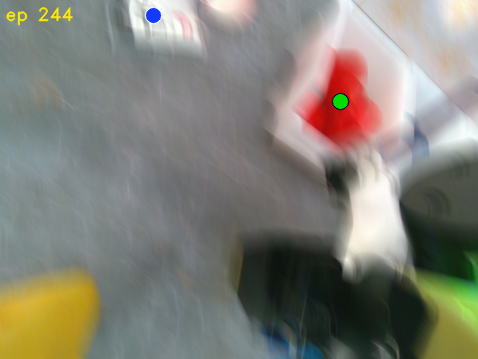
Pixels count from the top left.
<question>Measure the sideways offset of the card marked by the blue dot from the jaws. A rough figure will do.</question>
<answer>Left: 3 inches</answer>
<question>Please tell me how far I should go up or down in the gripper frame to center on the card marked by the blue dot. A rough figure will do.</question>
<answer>Up: 4 inches</answer>
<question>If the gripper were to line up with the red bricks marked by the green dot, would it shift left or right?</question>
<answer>Right</answer>
